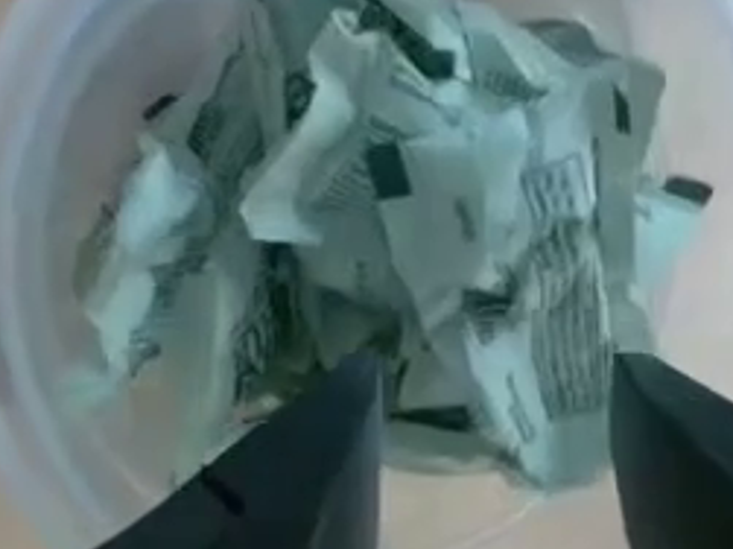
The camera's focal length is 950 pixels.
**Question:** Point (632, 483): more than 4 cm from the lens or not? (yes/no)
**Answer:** yes

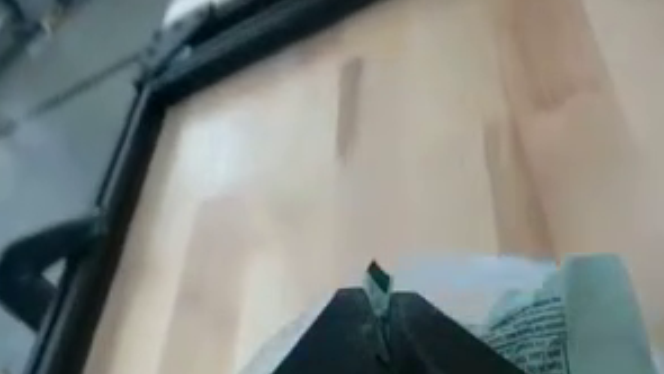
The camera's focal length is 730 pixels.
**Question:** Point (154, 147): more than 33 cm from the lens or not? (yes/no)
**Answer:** yes

